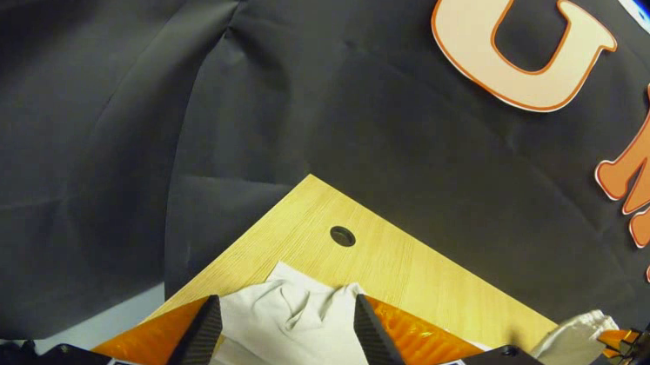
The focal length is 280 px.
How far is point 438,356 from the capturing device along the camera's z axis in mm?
80

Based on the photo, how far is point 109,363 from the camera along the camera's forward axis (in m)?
0.048

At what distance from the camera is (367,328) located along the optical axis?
0.386 ft

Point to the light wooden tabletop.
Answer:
(412, 280)

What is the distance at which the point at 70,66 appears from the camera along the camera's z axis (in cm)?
21.8

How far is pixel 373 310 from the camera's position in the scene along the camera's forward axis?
0.124 meters

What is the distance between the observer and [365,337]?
0.117 metres

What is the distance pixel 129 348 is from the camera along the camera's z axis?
0.066 metres

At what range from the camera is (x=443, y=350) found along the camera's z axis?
3.30 inches
